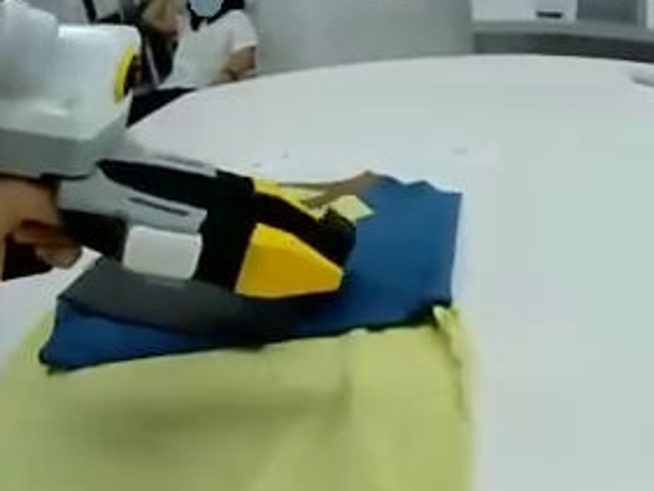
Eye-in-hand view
distance camera point (29, 103)
1) 6 cm
2) 17 cm
3) 9 cm
4) 12 cm
2) 17 cm
What is the distance between the camera and point (140, 124)?
1) 101 cm
2) 182 cm
1) 101 cm
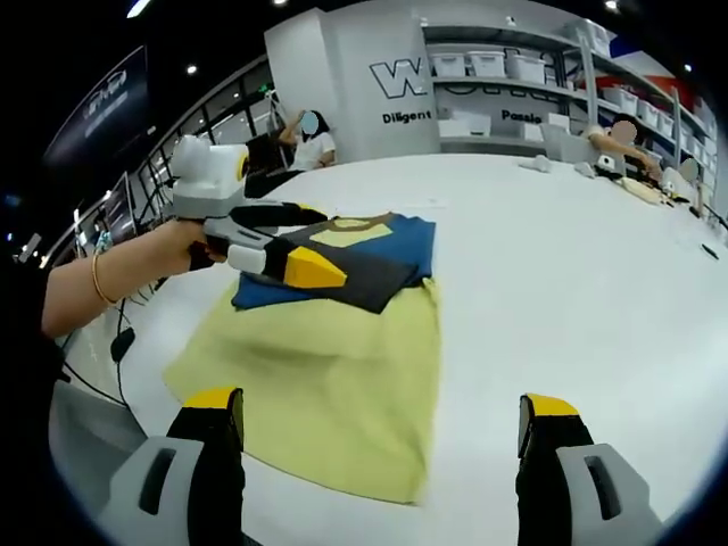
distance camera point (474, 307)
1) 25 cm
2) 50 cm
1) 25 cm
What is the distance between the camera and point (258, 97)?
1) 139 cm
2) 79 cm
3) 45 cm
4) 244 cm
4) 244 cm
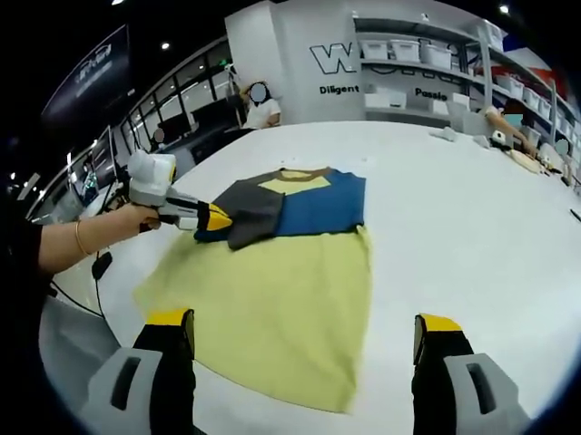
distance camera point (434, 194)
1) 31 cm
2) 64 cm
3) 129 cm
4) 262 cm
1) 31 cm
What is the distance between the camera and point (292, 123)?
1) 430 cm
2) 758 cm
3) 244 cm
3) 244 cm
